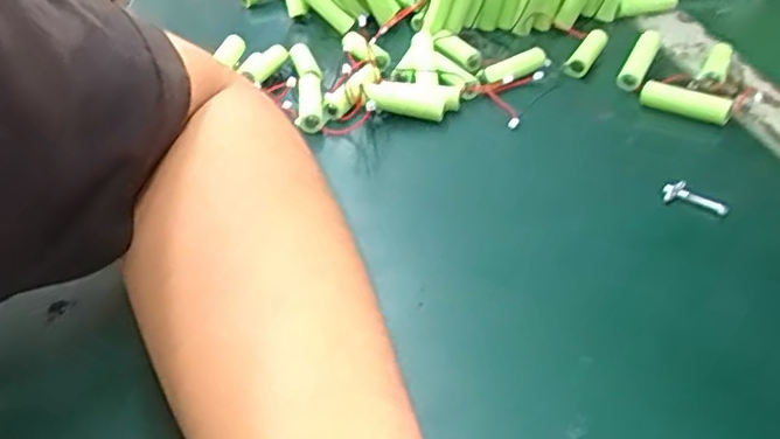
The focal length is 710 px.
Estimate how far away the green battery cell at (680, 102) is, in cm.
42.6
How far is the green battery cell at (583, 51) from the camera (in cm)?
48.9
